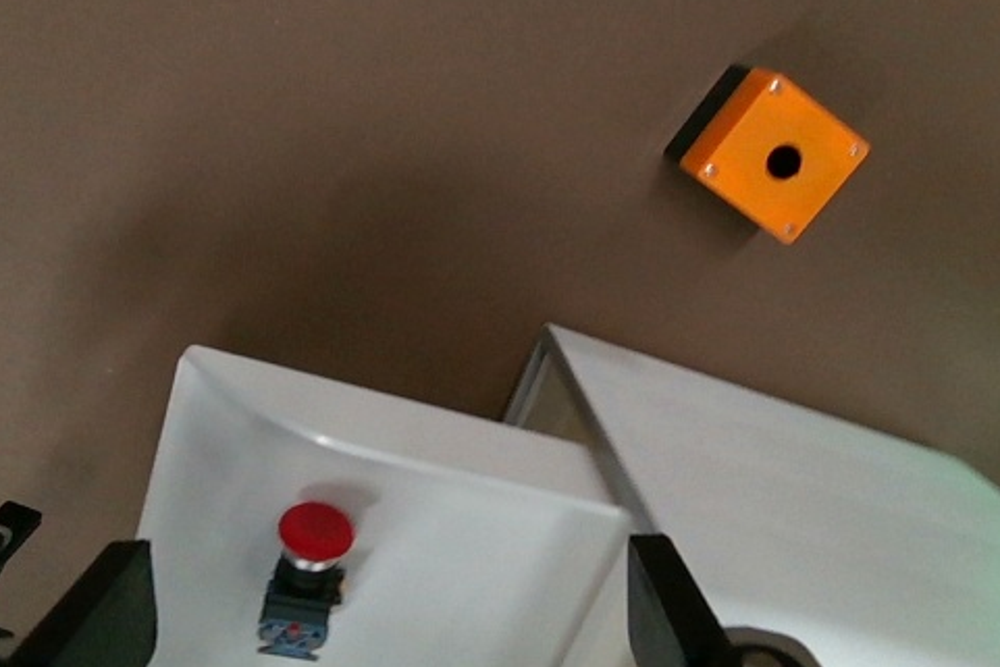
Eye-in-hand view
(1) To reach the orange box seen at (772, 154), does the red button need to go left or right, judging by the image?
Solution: right
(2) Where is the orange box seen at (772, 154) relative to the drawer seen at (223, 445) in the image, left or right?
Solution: right
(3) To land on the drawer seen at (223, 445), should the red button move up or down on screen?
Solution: up
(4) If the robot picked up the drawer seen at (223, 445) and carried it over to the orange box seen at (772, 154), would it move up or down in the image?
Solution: up
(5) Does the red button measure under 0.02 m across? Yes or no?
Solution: no
